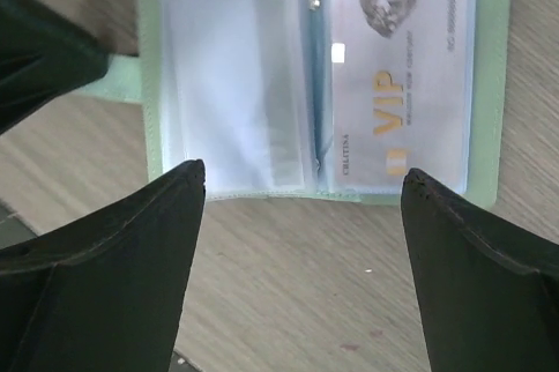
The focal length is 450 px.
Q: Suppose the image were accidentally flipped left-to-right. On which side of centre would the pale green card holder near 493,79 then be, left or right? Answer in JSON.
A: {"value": "left"}
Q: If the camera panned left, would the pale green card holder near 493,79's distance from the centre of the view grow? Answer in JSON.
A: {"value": "yes"}
